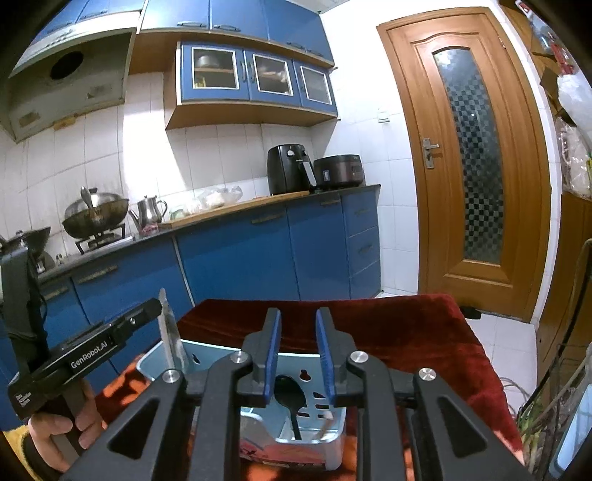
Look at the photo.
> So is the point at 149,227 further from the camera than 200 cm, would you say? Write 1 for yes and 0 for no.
0
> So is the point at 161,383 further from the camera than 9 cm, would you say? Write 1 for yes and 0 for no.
0
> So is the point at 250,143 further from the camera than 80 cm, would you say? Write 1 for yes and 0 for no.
1
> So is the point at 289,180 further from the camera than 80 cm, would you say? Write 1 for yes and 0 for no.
1
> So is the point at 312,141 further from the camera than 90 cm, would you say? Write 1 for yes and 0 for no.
1
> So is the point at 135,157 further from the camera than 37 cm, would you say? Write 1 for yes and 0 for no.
1
